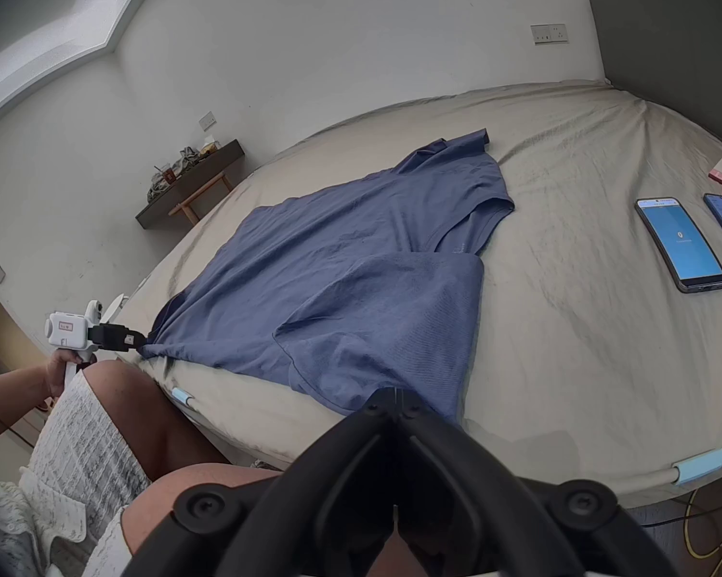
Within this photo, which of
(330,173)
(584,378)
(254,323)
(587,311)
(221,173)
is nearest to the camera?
(584,378)

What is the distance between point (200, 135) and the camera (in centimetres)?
169.2

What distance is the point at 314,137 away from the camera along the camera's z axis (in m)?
1.436

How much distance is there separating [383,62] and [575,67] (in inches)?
37.73

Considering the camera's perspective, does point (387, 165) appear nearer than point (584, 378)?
No

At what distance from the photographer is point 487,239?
29.9 cm

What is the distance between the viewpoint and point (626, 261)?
0.189 metres

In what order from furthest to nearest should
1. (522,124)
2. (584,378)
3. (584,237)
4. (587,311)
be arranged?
(522,124) > (584,237) > (587,311) > (584,378)

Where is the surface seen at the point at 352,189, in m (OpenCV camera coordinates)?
(-0.021, -0.215, 0.575)

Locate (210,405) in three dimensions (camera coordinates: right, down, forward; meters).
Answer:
(-0.194, 0.148, 0.299)

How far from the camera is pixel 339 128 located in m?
1.325

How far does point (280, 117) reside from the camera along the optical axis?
1457 mm

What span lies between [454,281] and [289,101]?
1.646m

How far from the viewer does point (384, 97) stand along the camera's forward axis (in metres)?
1.207

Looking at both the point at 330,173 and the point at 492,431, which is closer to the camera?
the point at 492,431

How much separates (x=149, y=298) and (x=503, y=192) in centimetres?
99.8

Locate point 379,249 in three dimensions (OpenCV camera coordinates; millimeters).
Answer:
(24, -53, 368)

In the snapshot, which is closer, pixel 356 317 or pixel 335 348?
pixel 335 348

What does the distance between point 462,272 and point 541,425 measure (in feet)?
0.527

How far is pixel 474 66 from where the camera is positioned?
0.931 metres

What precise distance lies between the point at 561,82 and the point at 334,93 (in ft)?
3.841

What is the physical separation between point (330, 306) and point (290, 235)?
0.881 feet

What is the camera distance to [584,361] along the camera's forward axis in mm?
162
